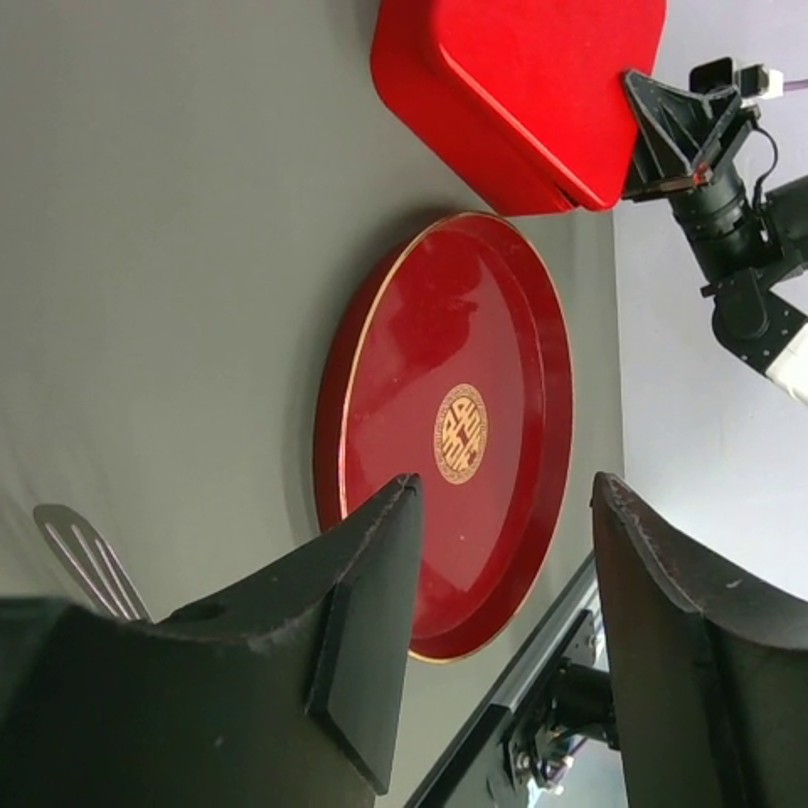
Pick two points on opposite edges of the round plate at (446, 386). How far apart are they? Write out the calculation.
Actual size ~ 28.4 cm
Opposite edges: (430, 659), (456, 217)
Size in pixels = sqrt((456 - 430)**2 + (659 - 217)**2) = 443 px
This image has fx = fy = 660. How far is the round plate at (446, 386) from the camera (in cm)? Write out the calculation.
Depth = focal length * actual size / size in pixels = 660 * 28.4 / 443 = 42.3 cm
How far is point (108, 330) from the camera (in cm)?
24.6
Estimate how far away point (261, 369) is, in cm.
31.2
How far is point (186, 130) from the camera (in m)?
0.268
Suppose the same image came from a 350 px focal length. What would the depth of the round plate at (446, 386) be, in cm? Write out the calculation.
Depth = focal length * actual size / size in pixels = 350 * 28.4 / 443 = 22.4 cm
